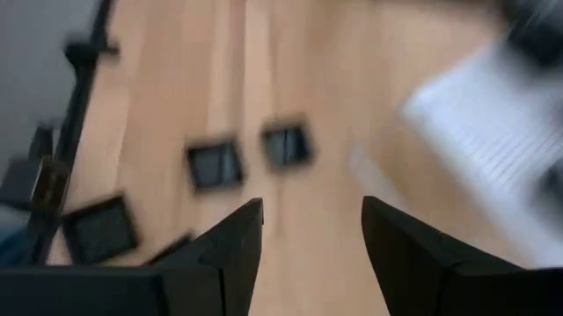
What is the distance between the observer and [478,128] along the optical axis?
0.930 feet

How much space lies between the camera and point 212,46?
40.9 cm

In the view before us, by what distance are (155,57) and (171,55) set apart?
0.02m

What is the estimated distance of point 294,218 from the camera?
34.2cm

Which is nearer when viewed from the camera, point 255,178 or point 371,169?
point 255,178

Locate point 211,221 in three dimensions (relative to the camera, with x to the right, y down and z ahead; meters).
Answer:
(-0.079, 0.070, 0.315)

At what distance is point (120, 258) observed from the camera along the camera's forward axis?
0.904 feet

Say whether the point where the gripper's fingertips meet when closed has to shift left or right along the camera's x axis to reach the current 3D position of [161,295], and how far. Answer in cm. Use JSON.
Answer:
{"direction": "left", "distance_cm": 2.6}

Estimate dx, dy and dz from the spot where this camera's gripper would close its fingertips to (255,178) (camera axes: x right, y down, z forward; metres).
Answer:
(-0.044, 0.006, 0.240)

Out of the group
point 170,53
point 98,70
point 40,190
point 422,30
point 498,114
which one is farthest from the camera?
point 422,30

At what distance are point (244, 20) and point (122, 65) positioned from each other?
7.70 inches

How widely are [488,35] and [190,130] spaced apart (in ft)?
2.26

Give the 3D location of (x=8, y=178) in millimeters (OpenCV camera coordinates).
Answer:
(-232, 17, 237)

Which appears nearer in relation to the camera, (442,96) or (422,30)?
(442,96)

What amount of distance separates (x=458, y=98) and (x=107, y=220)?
382mm

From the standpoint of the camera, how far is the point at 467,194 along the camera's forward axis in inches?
17.04

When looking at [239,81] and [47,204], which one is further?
[239,81]

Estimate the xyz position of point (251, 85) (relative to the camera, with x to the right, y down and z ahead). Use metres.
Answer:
(-0.045, -0.104, 0.402)

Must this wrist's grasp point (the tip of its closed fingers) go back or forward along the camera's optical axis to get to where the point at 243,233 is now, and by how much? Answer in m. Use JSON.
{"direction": "back", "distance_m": 0.035}

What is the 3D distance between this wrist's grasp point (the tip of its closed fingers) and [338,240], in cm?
25.7

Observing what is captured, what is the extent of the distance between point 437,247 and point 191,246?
5.8 centimetres

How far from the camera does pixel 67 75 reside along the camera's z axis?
33.0 cm

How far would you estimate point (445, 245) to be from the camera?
0.07 m

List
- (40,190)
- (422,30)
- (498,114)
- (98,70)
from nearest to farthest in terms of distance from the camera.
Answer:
1. (40,190)
2. (498,114)
3. (98,70)
4. (422,30)

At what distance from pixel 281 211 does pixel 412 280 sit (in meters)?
0.28

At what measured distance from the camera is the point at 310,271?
32.3cm

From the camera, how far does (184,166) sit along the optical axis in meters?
0.33
